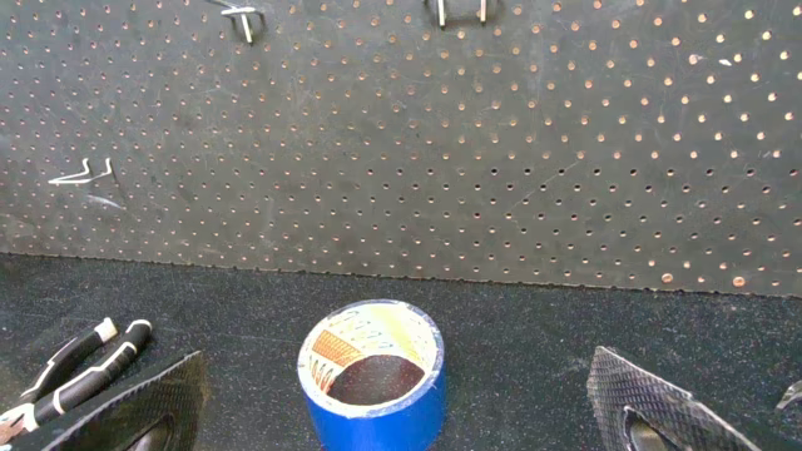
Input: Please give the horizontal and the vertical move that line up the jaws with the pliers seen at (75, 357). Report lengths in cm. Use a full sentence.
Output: Lining up the fingers on the pliers seen at (75, 357) means moving them 27 centimeters to the left and 17 centimeters down.
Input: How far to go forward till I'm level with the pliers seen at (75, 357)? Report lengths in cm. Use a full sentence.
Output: For the fingertips to be even with the pliers seen at (75, 357), the arm must advance 16 centimeters.
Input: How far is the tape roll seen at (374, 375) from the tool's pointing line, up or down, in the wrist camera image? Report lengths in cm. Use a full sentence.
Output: The up/down move of the end effector in its own frame that lines it up with the tape roll seen at (374, 375) is 16 centimeters down.
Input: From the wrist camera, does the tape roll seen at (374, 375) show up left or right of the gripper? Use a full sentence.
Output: Relative to the end effector, the tape roll seen at (374, 375) falls on the left.
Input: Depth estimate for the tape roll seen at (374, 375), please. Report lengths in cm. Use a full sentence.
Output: The camera's distance to the tape roll seen at (374, 375) comes out to 30 centimeters.
